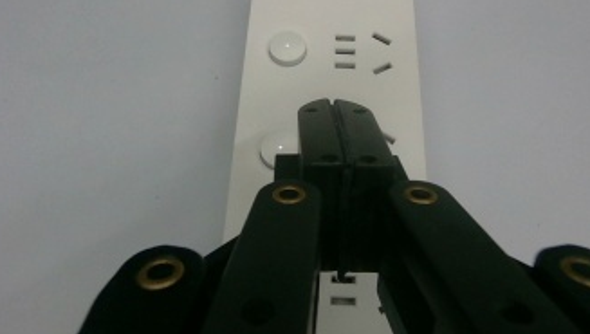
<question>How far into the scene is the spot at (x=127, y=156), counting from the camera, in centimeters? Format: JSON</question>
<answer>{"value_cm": 17.1}</answer>
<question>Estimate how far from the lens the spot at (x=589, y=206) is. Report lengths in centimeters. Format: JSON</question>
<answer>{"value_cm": 16.0}</answer>
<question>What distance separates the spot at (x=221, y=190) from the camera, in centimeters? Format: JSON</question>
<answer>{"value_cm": 16.5}</answer>
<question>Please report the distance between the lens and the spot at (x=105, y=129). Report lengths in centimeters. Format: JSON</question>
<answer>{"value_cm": 17.6}</answer>
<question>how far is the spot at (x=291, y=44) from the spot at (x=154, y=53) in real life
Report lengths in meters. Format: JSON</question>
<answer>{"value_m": 0.076}</answer>
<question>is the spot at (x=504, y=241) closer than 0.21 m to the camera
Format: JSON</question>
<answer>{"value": true}</answer>
